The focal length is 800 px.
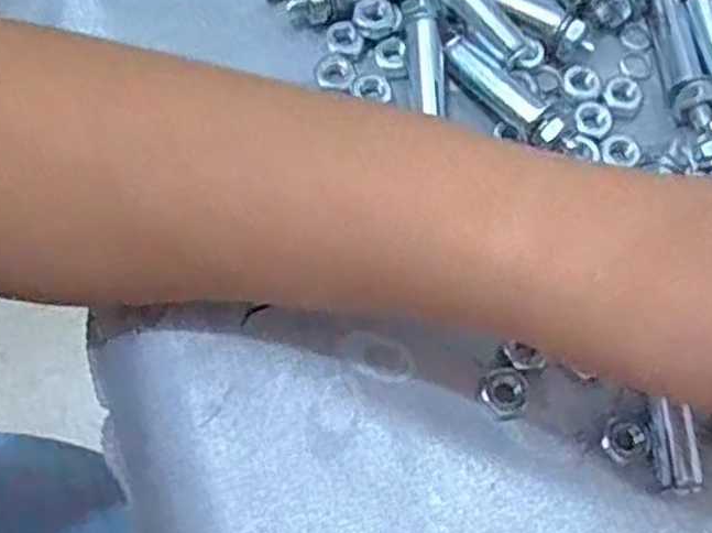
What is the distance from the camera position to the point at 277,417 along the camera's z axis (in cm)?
22.5

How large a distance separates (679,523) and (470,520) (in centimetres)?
5.8

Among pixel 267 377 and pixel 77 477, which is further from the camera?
pixel 77 477

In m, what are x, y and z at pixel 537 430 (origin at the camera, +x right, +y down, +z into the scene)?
(0.051, 0.046, 0.224)

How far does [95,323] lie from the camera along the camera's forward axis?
0.258m

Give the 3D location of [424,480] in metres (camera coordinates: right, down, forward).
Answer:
(0.019, 0.059, 0.220)

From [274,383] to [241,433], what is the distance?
16mm

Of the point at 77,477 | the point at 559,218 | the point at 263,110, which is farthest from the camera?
the point at 77,477

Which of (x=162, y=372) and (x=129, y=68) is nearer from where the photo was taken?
(x=129, y=68)

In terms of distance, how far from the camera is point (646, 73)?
0.886ft

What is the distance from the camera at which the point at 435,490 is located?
21.9 centimetres

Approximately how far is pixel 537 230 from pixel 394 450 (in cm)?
9.9

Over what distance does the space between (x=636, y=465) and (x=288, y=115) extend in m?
0.136

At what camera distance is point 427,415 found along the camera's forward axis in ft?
0.743

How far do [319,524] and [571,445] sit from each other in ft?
0.240

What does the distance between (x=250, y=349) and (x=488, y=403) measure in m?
0.070

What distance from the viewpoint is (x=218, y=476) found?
222 mm

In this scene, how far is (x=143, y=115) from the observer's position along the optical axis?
19.5 centimetres

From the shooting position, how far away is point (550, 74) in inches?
10.44

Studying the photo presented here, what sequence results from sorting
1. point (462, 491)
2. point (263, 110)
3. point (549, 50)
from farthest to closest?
point (549, 50) > point (462, 491) > point (263, 110)

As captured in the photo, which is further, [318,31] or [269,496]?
[318,31]

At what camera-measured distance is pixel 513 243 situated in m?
0.147

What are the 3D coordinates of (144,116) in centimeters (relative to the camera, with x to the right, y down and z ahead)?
(-5.1, -3.6, 19.5)
